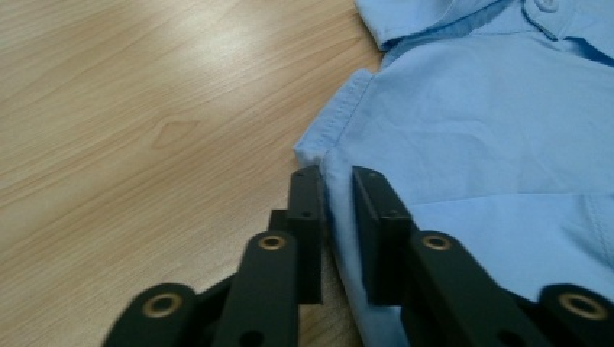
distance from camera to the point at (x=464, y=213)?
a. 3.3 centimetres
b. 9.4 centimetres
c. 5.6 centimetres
b.
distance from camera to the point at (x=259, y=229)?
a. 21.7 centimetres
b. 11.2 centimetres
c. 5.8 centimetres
b.
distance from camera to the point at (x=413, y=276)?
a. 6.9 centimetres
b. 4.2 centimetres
a.
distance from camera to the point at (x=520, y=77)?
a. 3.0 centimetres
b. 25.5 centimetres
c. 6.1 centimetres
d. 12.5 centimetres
d.
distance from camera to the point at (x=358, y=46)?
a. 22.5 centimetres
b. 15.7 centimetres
b.
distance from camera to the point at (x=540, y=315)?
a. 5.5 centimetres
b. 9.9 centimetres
a.
